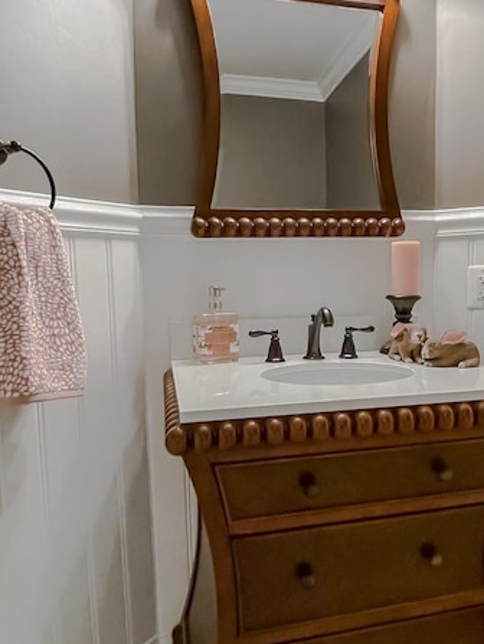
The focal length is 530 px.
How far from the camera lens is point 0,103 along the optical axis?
3.53 ft

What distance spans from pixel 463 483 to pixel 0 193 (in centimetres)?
105

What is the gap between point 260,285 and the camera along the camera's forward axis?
1484 millimetres

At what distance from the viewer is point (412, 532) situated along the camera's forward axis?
97cm

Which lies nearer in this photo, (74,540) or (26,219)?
(26,219)

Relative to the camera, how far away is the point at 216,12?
1387 millimetres

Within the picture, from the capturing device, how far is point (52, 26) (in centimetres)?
117

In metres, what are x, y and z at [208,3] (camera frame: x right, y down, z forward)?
(-0.08, -0.82, 1.38)

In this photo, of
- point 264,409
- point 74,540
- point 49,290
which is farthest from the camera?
point 74,540

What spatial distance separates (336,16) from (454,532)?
1.32 m

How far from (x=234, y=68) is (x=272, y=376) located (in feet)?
2.67

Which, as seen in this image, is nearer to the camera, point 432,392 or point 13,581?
point 432,392

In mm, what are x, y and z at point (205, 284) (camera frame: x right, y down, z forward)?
(-94, -102, 1467)

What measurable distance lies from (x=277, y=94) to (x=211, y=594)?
1.22 metres

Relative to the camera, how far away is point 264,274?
4.87 ft

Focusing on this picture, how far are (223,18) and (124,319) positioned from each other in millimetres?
820

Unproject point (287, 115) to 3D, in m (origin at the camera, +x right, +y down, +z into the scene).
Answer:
(0.13, -0.55, 1.42)

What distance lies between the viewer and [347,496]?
3.07ft

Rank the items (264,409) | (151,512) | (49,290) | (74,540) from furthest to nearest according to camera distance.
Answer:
(151,512) → (74,540) → (49,290) → (264,409)

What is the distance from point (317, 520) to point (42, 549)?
629 millimetres

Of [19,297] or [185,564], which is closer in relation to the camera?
[19,297]

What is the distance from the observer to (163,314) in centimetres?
146

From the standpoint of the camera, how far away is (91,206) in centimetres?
126
